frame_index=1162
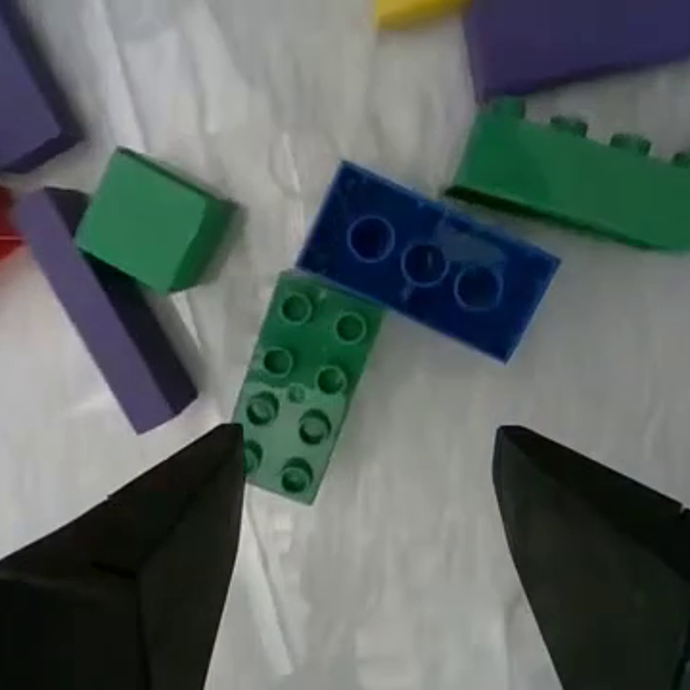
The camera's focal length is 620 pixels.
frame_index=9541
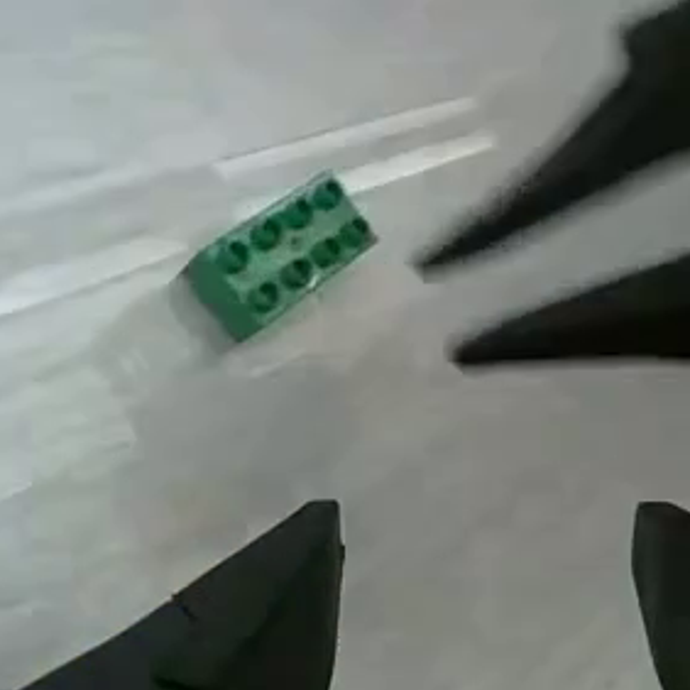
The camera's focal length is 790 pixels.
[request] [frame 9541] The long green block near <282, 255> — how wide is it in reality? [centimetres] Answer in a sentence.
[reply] The long green block near <282, 255> measures 3.1 centimeters across.
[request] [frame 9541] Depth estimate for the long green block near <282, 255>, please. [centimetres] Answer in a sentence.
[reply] The camera is separated from the long green block near <282, 255> by 26.9 centimeters.
